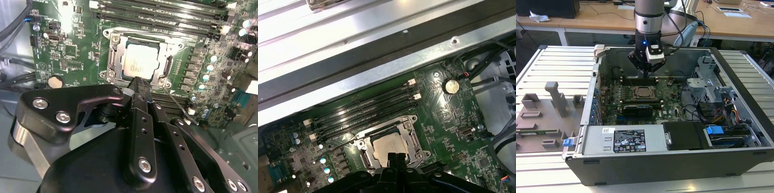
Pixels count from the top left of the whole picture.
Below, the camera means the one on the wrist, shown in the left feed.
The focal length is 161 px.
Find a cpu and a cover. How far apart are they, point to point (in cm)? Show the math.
Cpu: pixel (137, 60), depth ≈ 20.5 cm
Cover: pixel (115, 60), depth ≈ 20.8 cm
Offset across the image ≈ 3.0 cm
Depth offset = 20.8 − 20.5 = 0.3 cm
Total distance = √(offset across the image² + depth offset²) = √(3.0² + 0.3²) = 3.0 cm
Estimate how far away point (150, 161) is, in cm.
6.5
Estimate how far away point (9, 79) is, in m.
0.245
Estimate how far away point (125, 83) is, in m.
0.228
